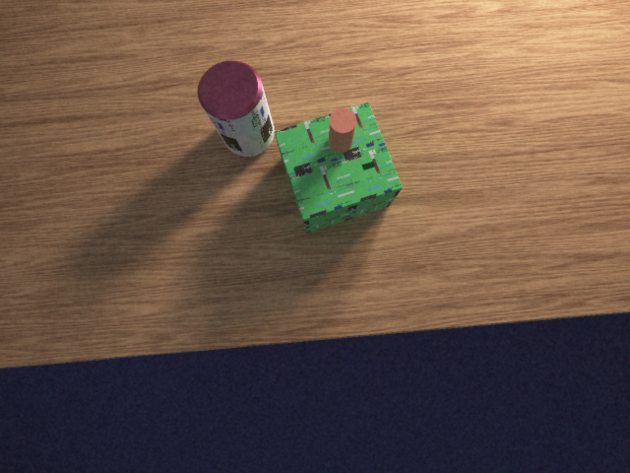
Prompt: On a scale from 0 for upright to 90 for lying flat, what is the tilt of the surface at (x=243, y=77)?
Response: 90 deg.

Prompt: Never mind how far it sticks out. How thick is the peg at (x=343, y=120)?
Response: 3 centimeters.

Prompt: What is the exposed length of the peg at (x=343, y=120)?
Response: 5 centimeters.

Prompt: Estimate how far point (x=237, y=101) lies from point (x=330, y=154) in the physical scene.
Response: 12 centimeters.

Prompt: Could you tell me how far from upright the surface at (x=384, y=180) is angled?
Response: 90 deg.

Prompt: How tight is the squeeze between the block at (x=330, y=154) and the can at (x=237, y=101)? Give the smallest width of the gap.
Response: 2 centimeters.

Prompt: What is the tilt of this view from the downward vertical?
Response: 10 deg.

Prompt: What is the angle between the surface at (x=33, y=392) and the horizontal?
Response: 0 deg.

